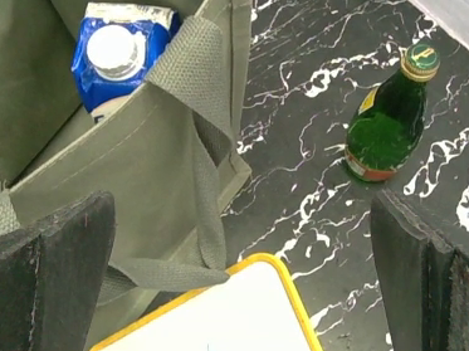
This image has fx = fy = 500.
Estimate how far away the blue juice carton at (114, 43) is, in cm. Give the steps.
Physical size ≈ 7.0 cm
Opposite edges: (79, 94), (141, 5)
Size in pixels = √((141 - 79)² + (94 - 5)²) = 108 px
Depth = focal length · physical size / size in pixels = 500 · 7.0 / 108 = 32.4 cm
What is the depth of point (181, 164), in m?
0.297
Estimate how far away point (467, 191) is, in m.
0.529
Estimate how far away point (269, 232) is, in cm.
50.0
